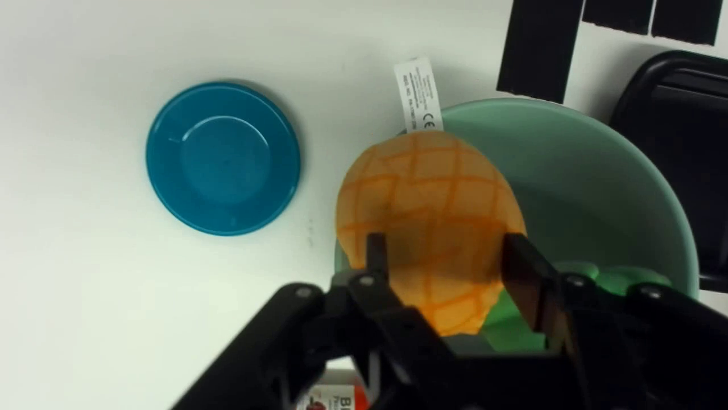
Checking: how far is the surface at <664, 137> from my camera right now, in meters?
0.295 m.
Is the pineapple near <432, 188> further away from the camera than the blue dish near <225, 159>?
No.
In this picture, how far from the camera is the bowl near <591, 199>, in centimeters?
About 25.0 cm.
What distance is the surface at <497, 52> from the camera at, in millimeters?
That's 284 mm.
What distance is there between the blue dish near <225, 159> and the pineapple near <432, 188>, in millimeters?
I get 156 mm.
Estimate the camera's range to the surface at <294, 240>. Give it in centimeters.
Looks like 28.8 cm.
